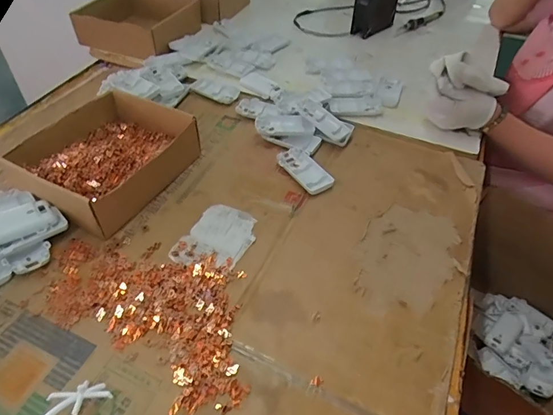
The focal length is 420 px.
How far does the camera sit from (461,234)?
0.566m

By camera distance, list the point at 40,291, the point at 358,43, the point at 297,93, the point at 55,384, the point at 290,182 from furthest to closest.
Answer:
the point at 358,43 > the point at 297,93 > the point at 290,182 > the point at 40,291 > the point at 55,384

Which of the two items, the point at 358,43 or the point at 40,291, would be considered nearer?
the point at 40,291

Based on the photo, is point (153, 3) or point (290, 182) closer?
point (290, 182)

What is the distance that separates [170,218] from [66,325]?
17.9cm

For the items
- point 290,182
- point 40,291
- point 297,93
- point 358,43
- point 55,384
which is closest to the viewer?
point 55,384

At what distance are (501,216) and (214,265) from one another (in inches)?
23.29

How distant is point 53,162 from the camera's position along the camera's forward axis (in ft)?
1.829

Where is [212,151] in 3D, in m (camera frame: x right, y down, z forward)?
(-0.100, -0.087, 0.655)

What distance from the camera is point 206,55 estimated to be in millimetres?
821

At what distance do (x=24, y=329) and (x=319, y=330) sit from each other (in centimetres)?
31.8

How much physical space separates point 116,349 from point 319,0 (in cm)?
91.9

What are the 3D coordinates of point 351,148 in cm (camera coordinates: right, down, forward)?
(12.1, -9.5, 68.0)

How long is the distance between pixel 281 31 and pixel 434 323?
684 mm

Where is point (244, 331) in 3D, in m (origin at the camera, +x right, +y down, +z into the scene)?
(-0.035, 0.134, 0.456)

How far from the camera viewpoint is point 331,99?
735mm

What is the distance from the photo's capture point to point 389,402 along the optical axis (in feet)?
1.359

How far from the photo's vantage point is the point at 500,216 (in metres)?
0.812

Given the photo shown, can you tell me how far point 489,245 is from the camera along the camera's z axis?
0.846 meters

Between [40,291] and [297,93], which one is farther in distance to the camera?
[297,93]

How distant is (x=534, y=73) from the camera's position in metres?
0.791

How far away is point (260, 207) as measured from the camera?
58.0 centimetres

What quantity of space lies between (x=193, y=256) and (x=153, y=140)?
0.737ft
